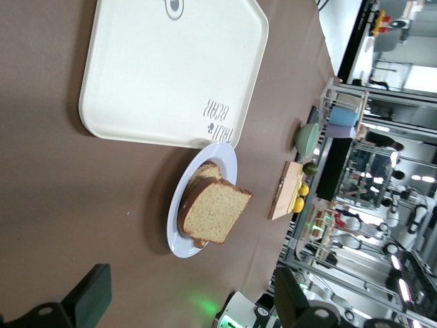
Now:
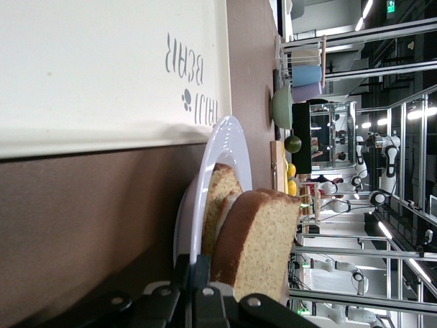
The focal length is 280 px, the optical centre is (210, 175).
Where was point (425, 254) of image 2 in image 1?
[408, 311]
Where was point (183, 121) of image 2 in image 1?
[204, 137]
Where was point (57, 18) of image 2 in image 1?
[166, 103]
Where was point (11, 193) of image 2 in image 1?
[140, 150]
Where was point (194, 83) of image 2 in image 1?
[218, 120]
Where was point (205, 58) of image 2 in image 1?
[231, 107]
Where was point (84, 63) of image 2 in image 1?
[170, 115]
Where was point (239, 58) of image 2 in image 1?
[266, 102]
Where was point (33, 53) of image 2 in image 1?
[157, 114]
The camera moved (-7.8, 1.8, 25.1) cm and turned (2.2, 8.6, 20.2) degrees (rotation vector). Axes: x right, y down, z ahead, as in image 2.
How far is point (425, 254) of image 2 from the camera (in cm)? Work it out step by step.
Match in image 1: (408, 311)
Lens distortion: small
Corrected for the turn = (408, 311) rotated by (-2.2, -8.6, -20.2) degrees = (386, 246)
Shift in x = 386 − 425 = -39 px
Pixels from centre = 386 − 210 = 176 px
Depth = (focal length × move right − pixels from centre × move ahead) ÷ shift = (280 × (-7.8) − 176 × 25.1) ÷ (-39) = (-2184 − 4417.6) ÷ (-39) = -6601.6 ÷ (-39) = 169.3 cm
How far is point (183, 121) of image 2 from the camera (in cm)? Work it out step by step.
Match in image 1: (204, 137)
Lens distortion: small
Corrected for the turn = (204, 137) rotated by (-2.2, -8.6, -20.2) degrees = (151, 159)
Shift in y = 159 − 121 = 38 px
Pixels from centre = 159 − 175 = -16 px
Depth = (focal length × move down − pixels from centre × move ahead) ÷ shift = (280 × 1.8 − (-16) × 25.1) ÷ 38 = (504 − (-401.6)) ÷ 38 = 905.6 ÷ 38 = 23.8 cm
